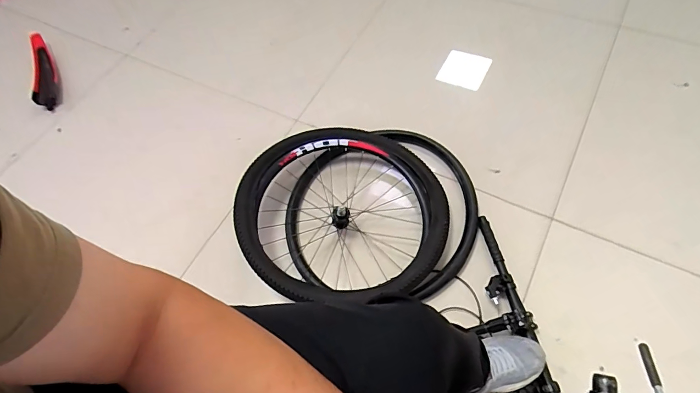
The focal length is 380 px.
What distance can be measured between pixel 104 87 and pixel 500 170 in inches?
54.55

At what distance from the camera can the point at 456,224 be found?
963mm

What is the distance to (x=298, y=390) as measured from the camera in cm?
30.6

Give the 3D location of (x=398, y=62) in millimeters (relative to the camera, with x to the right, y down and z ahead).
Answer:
(198, -551, 1575)

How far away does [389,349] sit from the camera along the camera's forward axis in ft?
1.20

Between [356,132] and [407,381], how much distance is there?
84.3cm

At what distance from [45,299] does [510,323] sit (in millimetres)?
795

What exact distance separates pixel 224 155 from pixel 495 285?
96.5 cm

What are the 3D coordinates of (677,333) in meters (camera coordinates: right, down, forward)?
(0.698, 0.293, 0.815)

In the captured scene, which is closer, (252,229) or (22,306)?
(22,306)

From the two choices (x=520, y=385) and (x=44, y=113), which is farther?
(x=44, y=113)

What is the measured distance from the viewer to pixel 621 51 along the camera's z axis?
1283 millimetres

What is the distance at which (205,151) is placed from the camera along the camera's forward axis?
4.483ft

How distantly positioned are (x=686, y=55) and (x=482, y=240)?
3.702 feet

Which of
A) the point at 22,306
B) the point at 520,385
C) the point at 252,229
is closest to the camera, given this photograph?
the point at 22,306

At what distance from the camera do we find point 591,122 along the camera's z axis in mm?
1096

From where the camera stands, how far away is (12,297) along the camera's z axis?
0.19 meters

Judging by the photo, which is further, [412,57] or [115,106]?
[412,57]

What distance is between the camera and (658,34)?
136.9 cm

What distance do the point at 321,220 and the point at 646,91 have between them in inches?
44.56

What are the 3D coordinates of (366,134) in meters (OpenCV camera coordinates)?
(0.047, -0.181, 1.112)

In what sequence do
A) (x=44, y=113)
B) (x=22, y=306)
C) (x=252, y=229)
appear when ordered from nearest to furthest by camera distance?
(x=22, y=306) < (x=252, y=229) < (x=44, y=113)

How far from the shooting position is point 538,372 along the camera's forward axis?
0.77m
